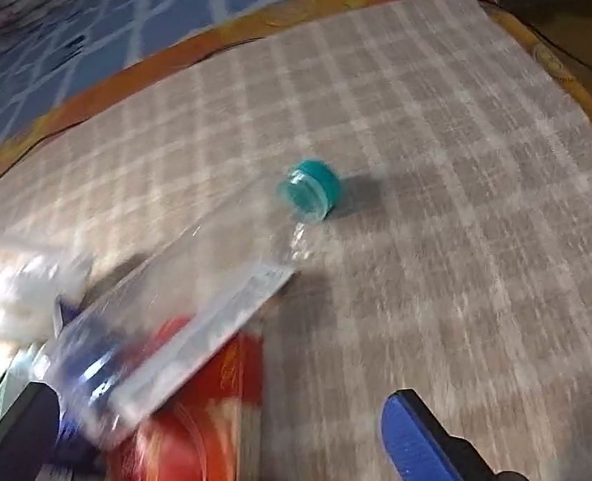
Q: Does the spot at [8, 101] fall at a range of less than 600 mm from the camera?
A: nope
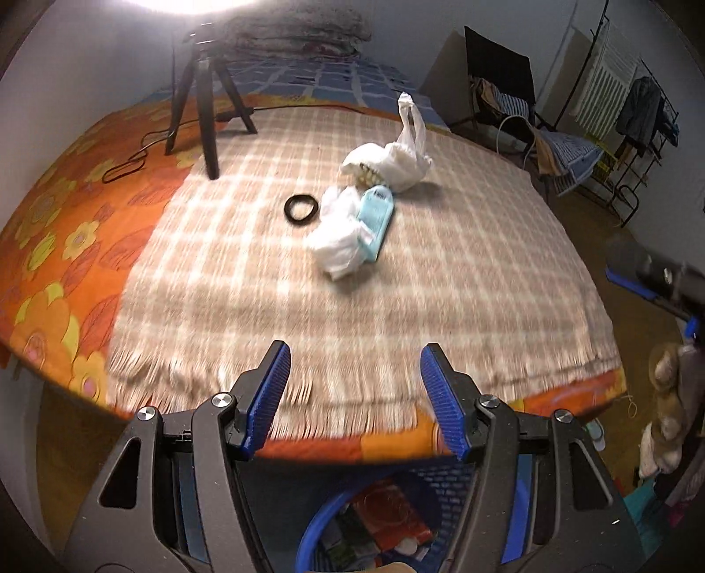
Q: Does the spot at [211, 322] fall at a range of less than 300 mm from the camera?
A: yep
